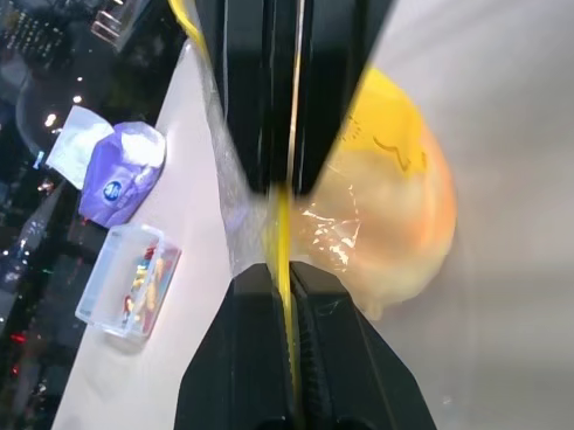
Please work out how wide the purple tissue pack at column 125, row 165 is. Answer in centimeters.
8.1 cm
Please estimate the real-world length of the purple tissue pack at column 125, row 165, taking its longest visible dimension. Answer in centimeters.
13.4 cm
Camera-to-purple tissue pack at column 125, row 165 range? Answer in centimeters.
53.4 cm
